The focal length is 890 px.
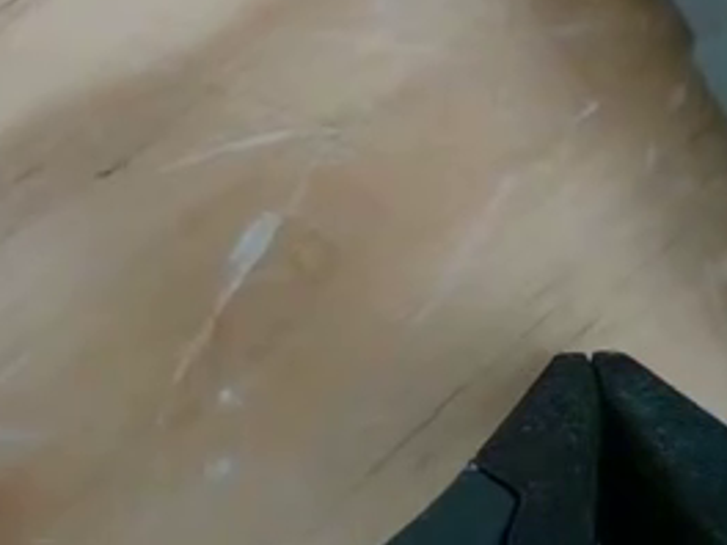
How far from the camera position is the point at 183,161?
0.343 feet

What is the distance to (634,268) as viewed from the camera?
0.376 ft

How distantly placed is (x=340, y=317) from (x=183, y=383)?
19 mm

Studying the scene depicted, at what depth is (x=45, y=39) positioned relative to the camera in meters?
0.101

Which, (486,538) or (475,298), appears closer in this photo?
(486,538)

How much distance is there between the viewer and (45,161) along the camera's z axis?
102 mm

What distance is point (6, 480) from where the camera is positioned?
104 millimetres

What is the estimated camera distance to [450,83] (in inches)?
4.29

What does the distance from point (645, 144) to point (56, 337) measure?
0.247 feet

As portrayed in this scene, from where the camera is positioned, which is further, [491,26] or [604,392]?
[491,26]

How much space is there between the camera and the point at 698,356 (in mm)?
117

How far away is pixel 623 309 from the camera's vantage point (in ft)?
0.376

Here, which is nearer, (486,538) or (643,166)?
(486,538)

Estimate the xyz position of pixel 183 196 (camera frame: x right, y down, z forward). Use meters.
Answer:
(-0.020, -0.009, 0.105)

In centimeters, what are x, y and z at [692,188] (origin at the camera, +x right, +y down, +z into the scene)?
(4.4, -1.1, 11.5)

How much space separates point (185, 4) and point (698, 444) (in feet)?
0.239

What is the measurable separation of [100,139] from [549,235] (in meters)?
0.054

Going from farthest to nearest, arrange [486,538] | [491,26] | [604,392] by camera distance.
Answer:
[491,26]
[604,392]
[486,538]

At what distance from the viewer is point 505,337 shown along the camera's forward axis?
0.112 m

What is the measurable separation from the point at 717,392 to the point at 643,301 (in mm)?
17

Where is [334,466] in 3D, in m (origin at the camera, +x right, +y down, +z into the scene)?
(-0.003, 0.023, 0.110)

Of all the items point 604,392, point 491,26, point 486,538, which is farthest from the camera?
point 491,26

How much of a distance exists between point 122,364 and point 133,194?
0.019 meters
